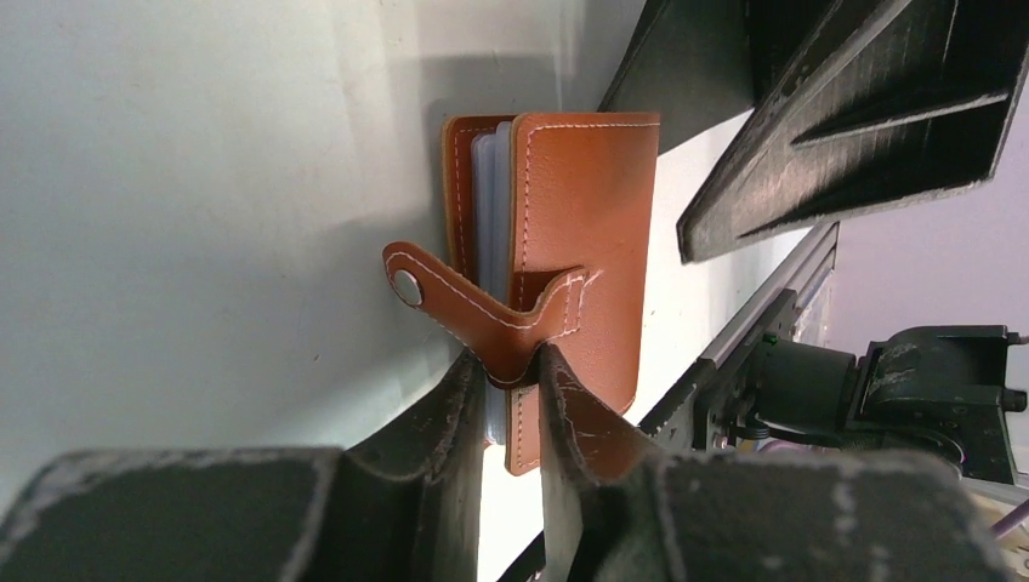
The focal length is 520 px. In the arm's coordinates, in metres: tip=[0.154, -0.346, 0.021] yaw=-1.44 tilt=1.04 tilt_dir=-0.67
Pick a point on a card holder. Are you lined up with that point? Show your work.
Card holder: at (584, 154)
Where the gripper would land, going straight down: (469, 342)
Offset right in the picture ≈ 0.012 m
Offset up in the picture ≈ 0.056 m
Picture right, in the arm's axes = (cos(yaw), sin(yaw)) = (cos(-1.44), sin(-1.44)) = (0.130, -0.991)
Picture up, in the arm's axes = (-sin(yaw), cos(yaw)) = (0.991, 0.130)
Move = offset right × picture right + offset up × picture up = 0.012 × (0.130, -0.991) + 0.056 × (0.991, 0.130) = (0.057, -0.005) m
New position = tip + move = (0.154, -0.346) + (0.057, -0.005) = (0.211, -0.351) m
Length of the move = √(0.057² + (-0.005)²) = 0.057 m
Lined up (within 0.02 m)? 0.057 ≥ 0.02, so no
